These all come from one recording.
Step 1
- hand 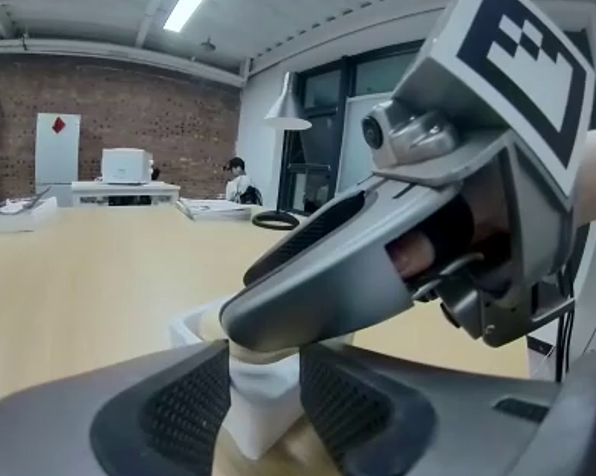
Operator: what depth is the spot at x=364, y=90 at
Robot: 2.6 m.
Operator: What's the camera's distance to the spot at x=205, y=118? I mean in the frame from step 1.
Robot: 3.4 m.
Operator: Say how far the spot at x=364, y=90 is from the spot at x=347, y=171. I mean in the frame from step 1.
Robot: 1.1 m.
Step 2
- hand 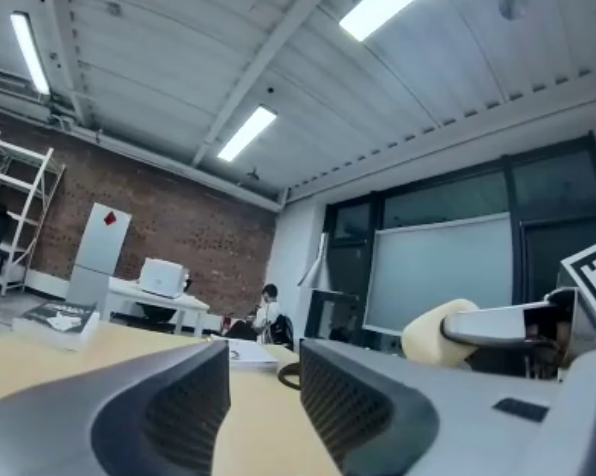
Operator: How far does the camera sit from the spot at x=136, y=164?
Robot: 3.1 m.
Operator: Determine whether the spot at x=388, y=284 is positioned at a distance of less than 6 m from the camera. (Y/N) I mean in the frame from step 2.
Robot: Y.
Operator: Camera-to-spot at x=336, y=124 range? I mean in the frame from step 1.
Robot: 2.8 m.
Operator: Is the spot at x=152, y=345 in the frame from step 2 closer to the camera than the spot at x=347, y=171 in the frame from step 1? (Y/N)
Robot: Y.
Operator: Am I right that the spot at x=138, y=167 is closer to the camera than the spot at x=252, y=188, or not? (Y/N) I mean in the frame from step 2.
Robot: Y.
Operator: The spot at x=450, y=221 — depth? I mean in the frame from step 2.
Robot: 2.4 m.
